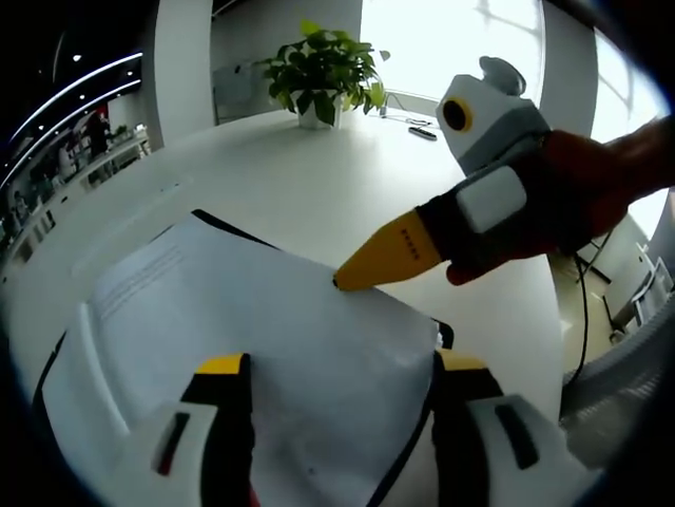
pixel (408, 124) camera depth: 80.9 cm
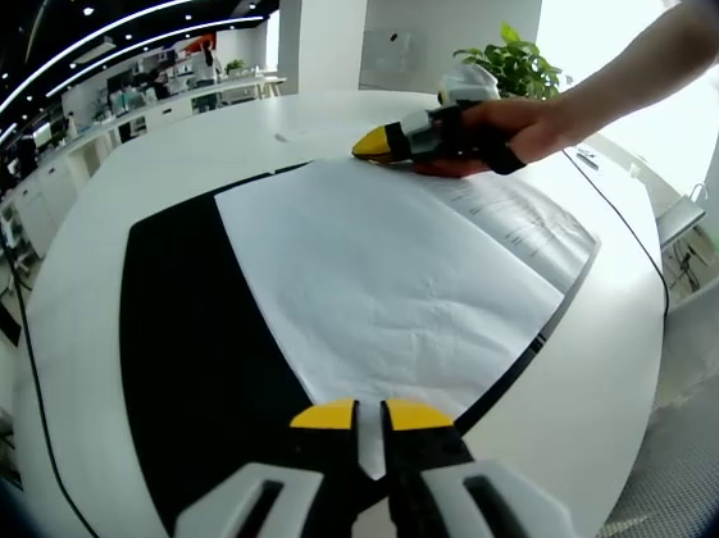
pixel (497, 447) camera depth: 10.2 cm
